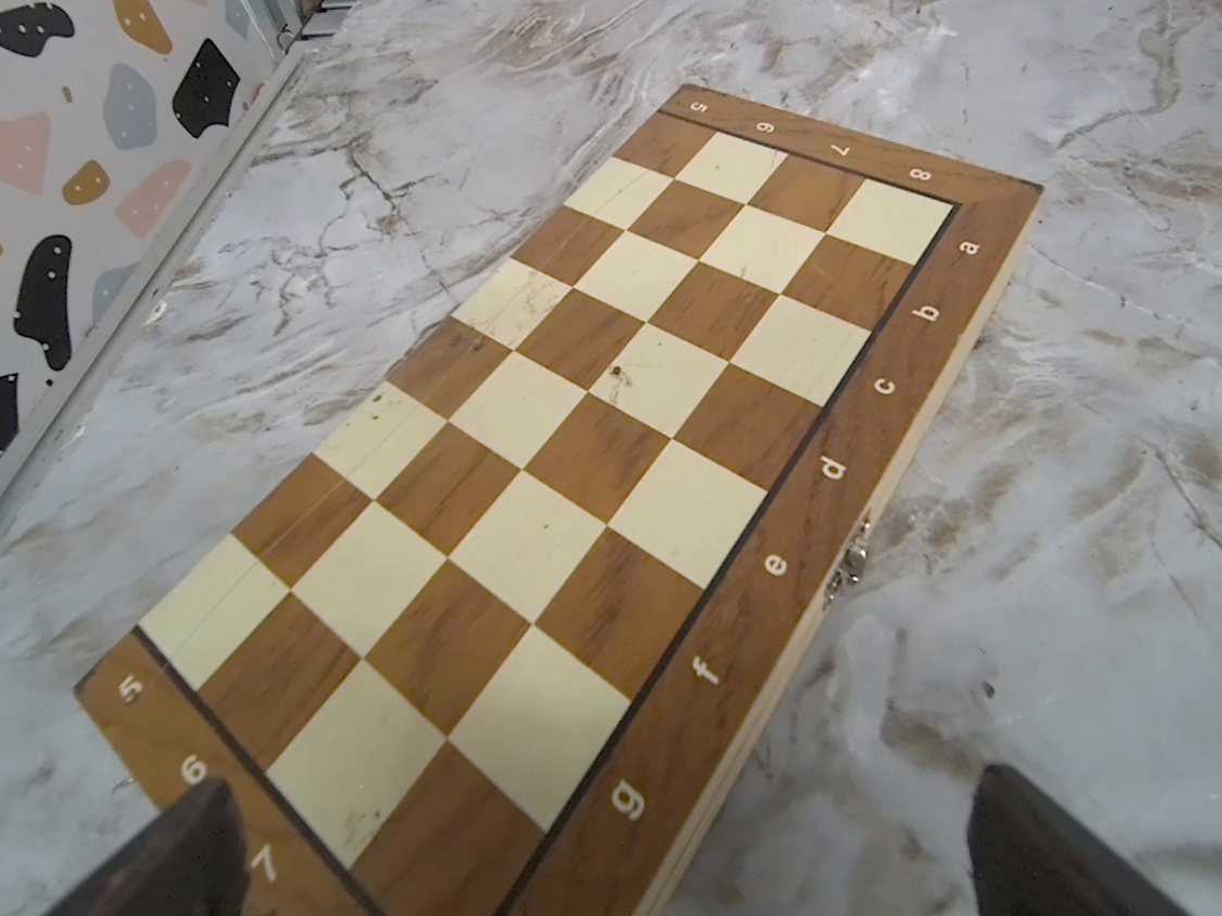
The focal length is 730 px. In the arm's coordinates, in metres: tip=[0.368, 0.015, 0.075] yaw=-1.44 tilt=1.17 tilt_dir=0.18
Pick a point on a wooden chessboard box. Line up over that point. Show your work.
Wooden chessboard box: pixel (574, 452)
Where the gripper would land: (635, 862)
Error right in the picture ≈ -0.012 m
Error up in the picture ≈ 0.077 m
Picture right, in the arm's axes = (cos(yaw), sin(yaw)) = (cos(-1.44), sin(-1.44)) = (0.130, -0.991)
Picture up, in the arm's axes = (-sin(yaw), cos(yaw)) = (0.991, 0.130)
Move = error right × picture right + error up × picture up = -0.012 × (0.130, -0.991) + 0.077 × (0.991, 0.130) = (0.075, 0.022) m
Target = tip + move = (0.368, 0.015) + (0.075, 0.022) = (0.443, 0.037) m
Length of the move = √(0.075² + 0.022²) = 0.078 m
Lined up before moving (within 0.02 m)? 0.078 ≥ 0.02, so no
